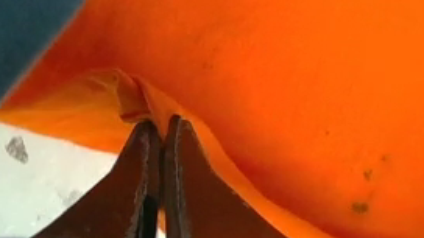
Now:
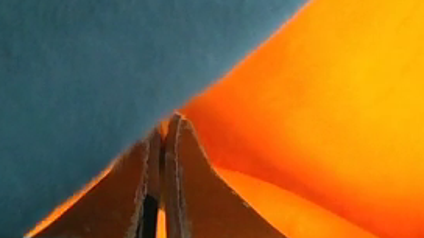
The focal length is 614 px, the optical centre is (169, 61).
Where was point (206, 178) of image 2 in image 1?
on the gripper
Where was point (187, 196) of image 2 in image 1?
on the gripper
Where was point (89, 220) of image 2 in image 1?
on the gripper
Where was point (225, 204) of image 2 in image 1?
on the gripper
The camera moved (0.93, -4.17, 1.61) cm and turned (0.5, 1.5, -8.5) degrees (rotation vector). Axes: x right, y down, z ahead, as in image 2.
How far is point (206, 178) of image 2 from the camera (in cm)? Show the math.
Match in image 1: it moves with the camera, so can't triangulate
Depth by eye ≈ 10.6 cm
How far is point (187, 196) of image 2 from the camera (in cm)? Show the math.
Match in image 1: it moves with the camera, so can't triangulate
Depth by eye ≈ 9.7 cm
